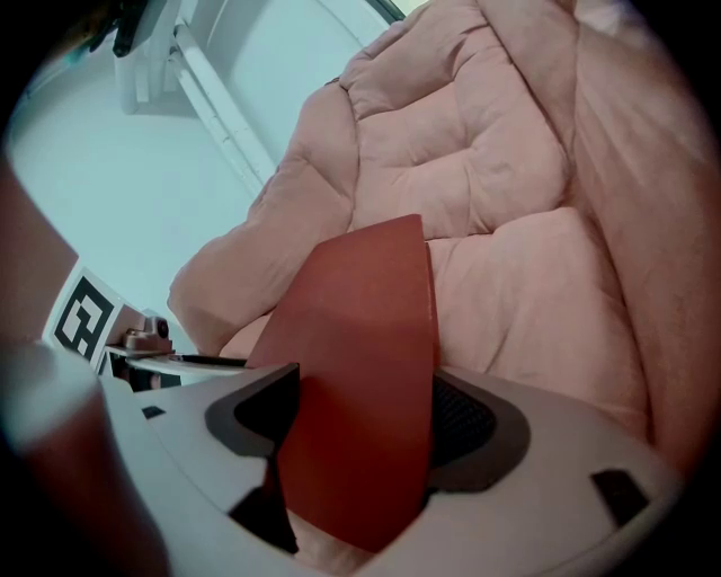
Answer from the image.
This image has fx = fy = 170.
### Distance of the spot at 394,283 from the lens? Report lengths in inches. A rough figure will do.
4 inches.

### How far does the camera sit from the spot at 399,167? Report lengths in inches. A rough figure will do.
11 inches.

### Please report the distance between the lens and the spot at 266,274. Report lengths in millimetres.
237 millimetres.

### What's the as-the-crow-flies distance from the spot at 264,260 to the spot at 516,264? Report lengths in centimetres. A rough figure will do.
30 centimetres.

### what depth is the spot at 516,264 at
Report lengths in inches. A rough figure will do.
4 inches.

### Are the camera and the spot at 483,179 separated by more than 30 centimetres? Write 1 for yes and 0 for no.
0

